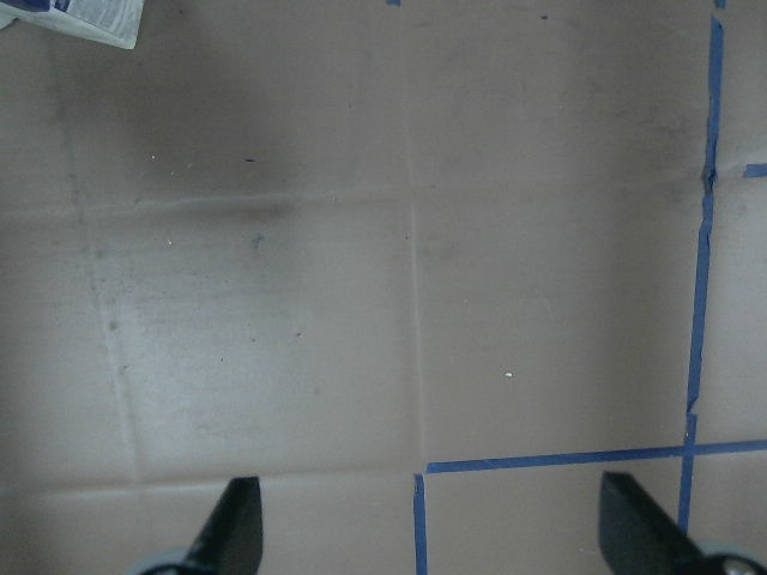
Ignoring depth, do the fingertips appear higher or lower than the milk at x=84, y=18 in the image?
lower

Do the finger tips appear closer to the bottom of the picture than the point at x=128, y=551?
no

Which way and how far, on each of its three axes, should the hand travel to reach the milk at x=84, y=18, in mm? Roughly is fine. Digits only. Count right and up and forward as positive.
-196, +201, +200

